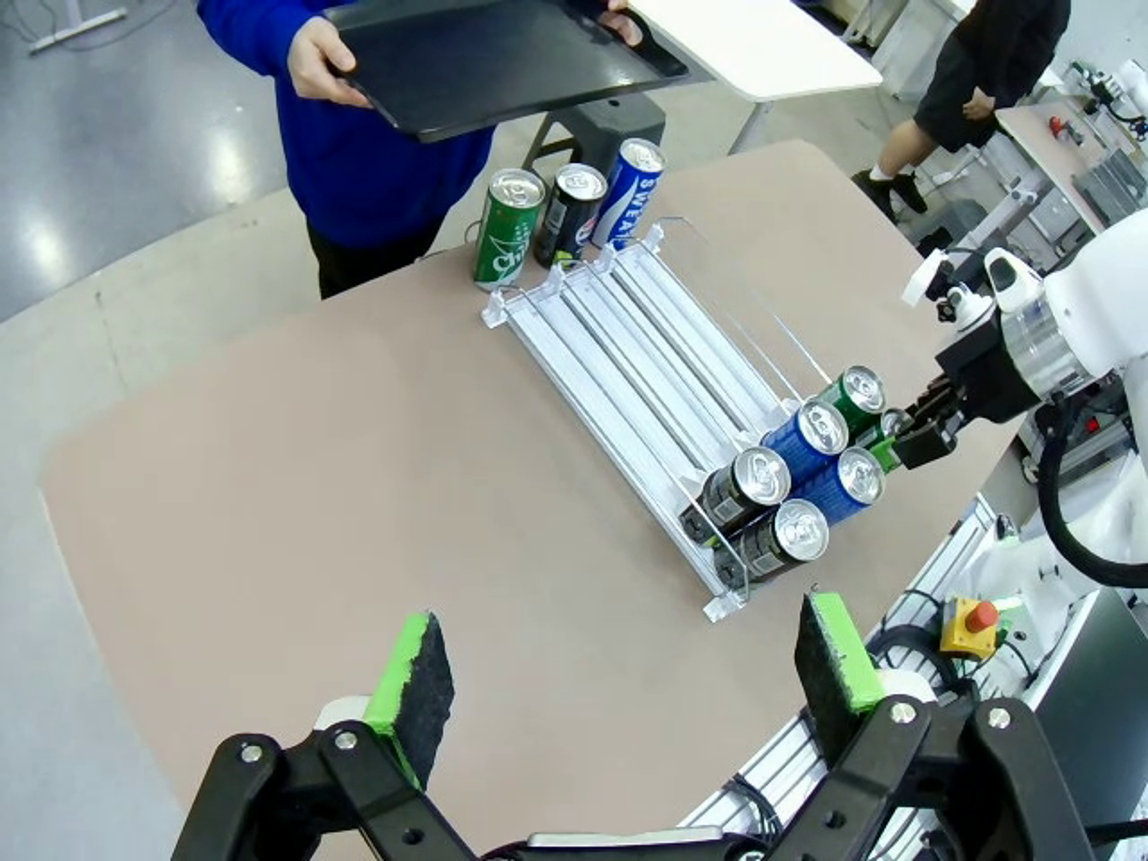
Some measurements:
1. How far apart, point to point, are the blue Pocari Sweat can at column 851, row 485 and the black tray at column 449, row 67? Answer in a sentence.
The straight-line distance between the blue Pocari Sweat can at column 851, row 485 and the black tray at column 449, row 67 is 556 mm.
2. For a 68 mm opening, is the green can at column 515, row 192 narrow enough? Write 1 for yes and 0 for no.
1
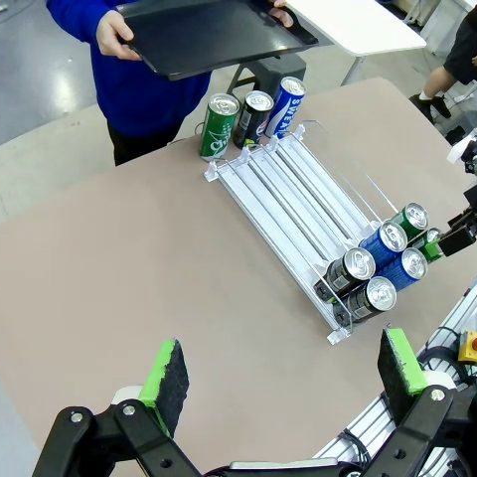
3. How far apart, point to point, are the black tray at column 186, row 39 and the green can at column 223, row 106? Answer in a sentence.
The straight-line distance between the black tray at column 186, row 39 and the green can at column 223, row 106 is 166 mm.
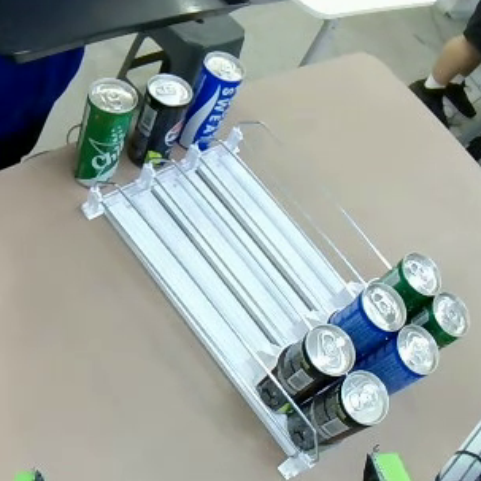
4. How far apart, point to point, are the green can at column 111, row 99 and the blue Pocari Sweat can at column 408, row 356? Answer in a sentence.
The straight-line distance between the green can at column 111, row 99 and the blue Pocari Sweat can at column 408, row 356 is 390 mm.
